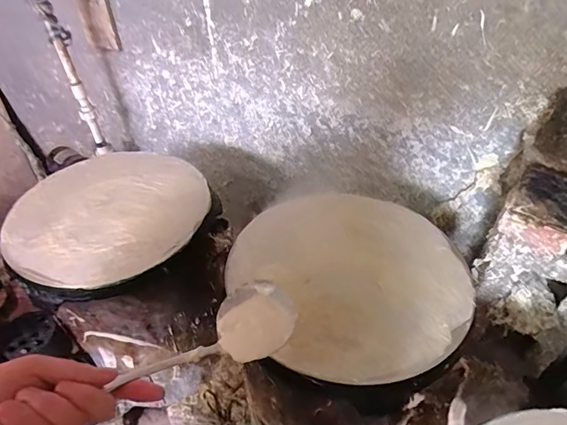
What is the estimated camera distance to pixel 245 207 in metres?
1.332

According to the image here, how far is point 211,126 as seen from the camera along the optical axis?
1.203 m

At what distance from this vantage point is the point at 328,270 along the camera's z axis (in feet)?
2.135

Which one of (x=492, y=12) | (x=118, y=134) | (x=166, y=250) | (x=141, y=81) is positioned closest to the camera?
(x=166, y=250)

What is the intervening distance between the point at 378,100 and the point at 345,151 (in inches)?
6.81

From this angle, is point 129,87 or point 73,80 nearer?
point 73,80

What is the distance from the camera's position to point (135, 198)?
79.5 cm

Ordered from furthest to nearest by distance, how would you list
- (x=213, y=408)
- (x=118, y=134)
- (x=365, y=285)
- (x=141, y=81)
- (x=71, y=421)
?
(x=118, y=134), (x=141, y=81), (x=213, y=408), (x=365, y=285), (x=71, y=421)

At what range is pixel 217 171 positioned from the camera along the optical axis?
132.1cm

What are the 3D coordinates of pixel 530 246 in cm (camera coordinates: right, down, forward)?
(43.6, 6.1, 73.6)

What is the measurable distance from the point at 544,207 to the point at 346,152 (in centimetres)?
53.1

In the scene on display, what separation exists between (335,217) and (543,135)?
0.432m

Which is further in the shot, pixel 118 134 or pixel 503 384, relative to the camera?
pixel 118 134

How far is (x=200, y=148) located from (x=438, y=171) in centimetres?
70.0

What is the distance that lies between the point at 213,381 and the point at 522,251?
29.49 inches

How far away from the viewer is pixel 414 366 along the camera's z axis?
538mm

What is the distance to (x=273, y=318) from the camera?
0.469 metres

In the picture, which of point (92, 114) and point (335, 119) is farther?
point (92, 114)

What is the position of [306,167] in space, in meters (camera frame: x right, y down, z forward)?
(0.065, -0.128, 1.174)

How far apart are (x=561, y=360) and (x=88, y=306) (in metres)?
1.253

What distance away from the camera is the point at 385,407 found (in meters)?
0.541

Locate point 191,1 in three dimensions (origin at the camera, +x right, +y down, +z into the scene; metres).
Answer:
(-0.213, -0.490, 0.969)

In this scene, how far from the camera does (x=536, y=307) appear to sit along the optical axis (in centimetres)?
81.4
